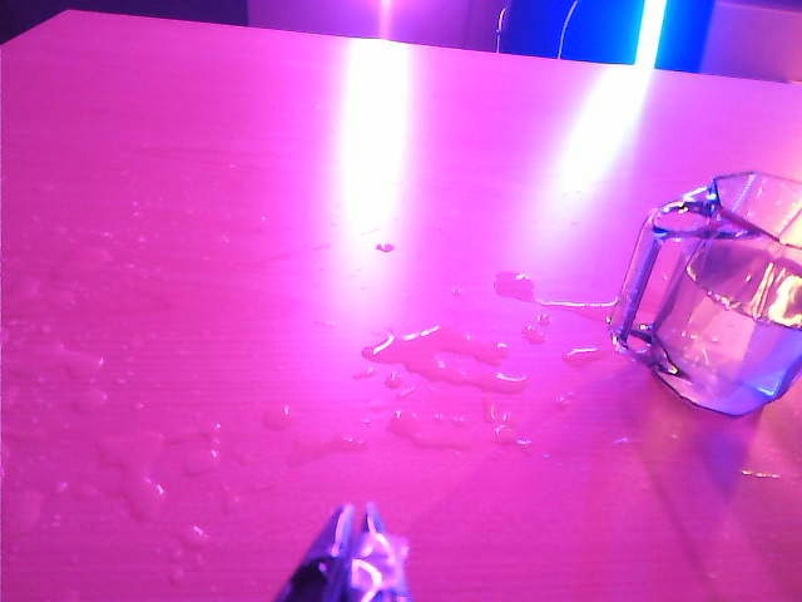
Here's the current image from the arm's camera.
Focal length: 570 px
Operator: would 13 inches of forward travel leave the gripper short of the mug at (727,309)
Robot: No
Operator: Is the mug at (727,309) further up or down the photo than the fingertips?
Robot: Up
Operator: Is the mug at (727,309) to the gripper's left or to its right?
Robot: Right
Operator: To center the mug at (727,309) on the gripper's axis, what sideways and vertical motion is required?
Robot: 5.9 inches to the right, 1.9 inches down
